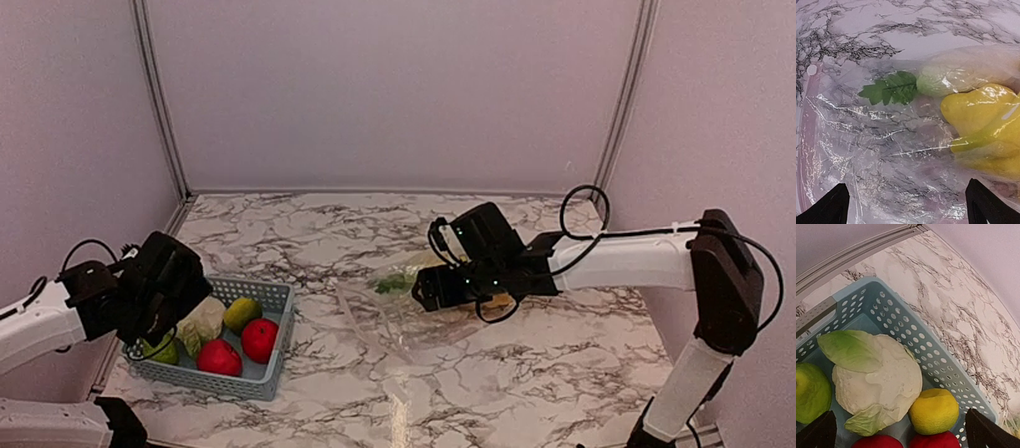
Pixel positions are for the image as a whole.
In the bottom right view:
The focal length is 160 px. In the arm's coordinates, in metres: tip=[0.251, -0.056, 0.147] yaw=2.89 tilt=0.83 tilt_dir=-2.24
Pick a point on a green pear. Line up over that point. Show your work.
Green pear: at (804, 393)
Where the gripper would land: (875, 410)
Gap right in the image ≈ -0.076 m
Gap up in the image ≈ 0.013 m
Image right, in the arm's axes = (cos(yaw), sin(yaw)) = (cos(2.89), sin(2.89)) = (-0.969, 0.249)
Image up, in the arm's axes = (-sin(yaw), cos(yaw)) = (-0.249, -0.969)
Move = gap right × image right + gap up × image up = -0.076 × (-0.969, 0.249) + 0.013 × (-0.249, -0.969) = (0.070, -0.032) m
New position = tip + move = (0.251, -0.056) + (0.070, -0.032) = (0.321, -0.088) m
Length of the move = √(0.070² + (-0.032)²) = 0.077 m
Already lined up (within 0.02 m)? 0.077 ≥ 0.02, so no
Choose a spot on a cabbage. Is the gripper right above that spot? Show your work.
Cabbage: at (880, 380)
Where the gripper would land: (875, 410)
Gap right in the image ≈ 0.003 m
Gap up in the image ≈ 0.031 m
Image right, in the arm's axes = (cos(yaw), sin(yaw)) = (cos(2.89), sin(2.89)) = (-0.969, 0.249)
Image up, in the arm's axes = (-sin(yaw), cos(yaw)) = (-0.249, -0.969)
Move = gap right × image right + gap up × image up = 0.003 × (-0.969, 0.249) + 0.031 × (-0.249, -0.969) = (-0.011, -0.029) m
New position = tip + move = (0.251, -0.056) + (-0.011, -0.029) = (0.240, -0.085) m
Length of the move = √((-0.011)² + (-0.029)²) = 0.031 m
Lined up (within 0.02 m)? 0.031 ≥ 0.02, so no
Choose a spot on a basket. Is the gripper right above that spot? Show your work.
Basket: at (887, 303)
Where the gripper would land: (875, 410)
Gap right in the image ≈ 0.015 m
Gap up in the image ≈ 0.131 m
Image right, in the arm's axes = (cos(yaw), sin(yaw)) = (cos(2.89), sin(2.89)) = (-0.969, 0.249)
Image up, in the arm's axes = (-sin(yaw), cos(yaw)) = (-0.249, -0.969)
Move = gap right × image right + gap up × image up = 0.015 × (-0.969, 0.249) + 0.131 × (-0.249, -0.969) = (-0.047, -0.123) m
New position = tip + move = (0.251, -0.056) + (-0.047, -0.123) = (0.204, -0.179) m
Length of the move = √((-0.047)² + (-0.123)²) = 0.132 m
Lined up (within 0.02 m)? 0.132 ≥ 0.02, so no
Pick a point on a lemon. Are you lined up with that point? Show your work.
Lemon: at (934, 410)
Where the gripper would land: (875, 410)
Gap right in the image ≈ 0.076 m
Gap up in the image ≈ -0.007 m
Image right, in the arm's axes = (cos(yaw), sin(yaw)) = (cos(2.89), sin(2.89)) = (-0.969, 0.249)
Image up, in the arm's axes = (-sin(yaw), cos(yaw)) = (-0.249, -0.969)
Move = gap right × image right + gap up × image up = 0.076 × (-0.969, 0.249) + (-0.007) × (-0.249, -0.969) = (-0.072, 0.026) m
New position = tip + move = (0.251, -0.056) + (-0.072, 0.026) = (0.179, -0.030) m
Length of the move = √((-0.072)² + 0.026²) = 0.077 m
Lined up (within 0.02 m)? 0.077 ≥ 0.02, so no
